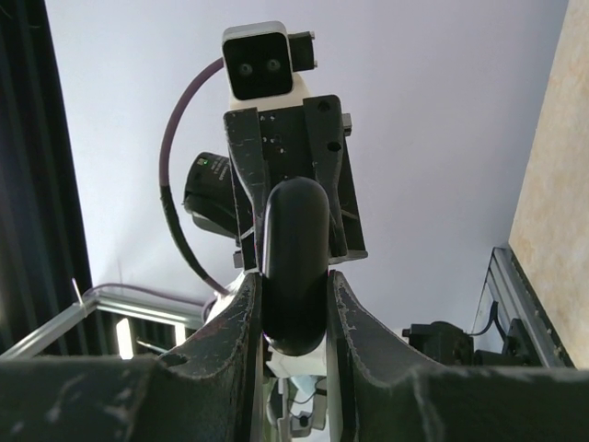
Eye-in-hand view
> I'd like the distance from the camera to the spot at (x=478, y=329). Answer in cm.
77.4
> I'd like the distance from the camera to the spot at (x=577, y=250). Answer in cm.
40.9
> I'd like the distance from the camera to the spot at (x=479, y=157). Answer in cm.
68.6
> I'd like the distance from the camera to the spot at (x=294, y=214). Answer in cm.
13.7
> I'd like the distance from the camera to the spot at (x=155, y=79). Answer in cm.
78.6
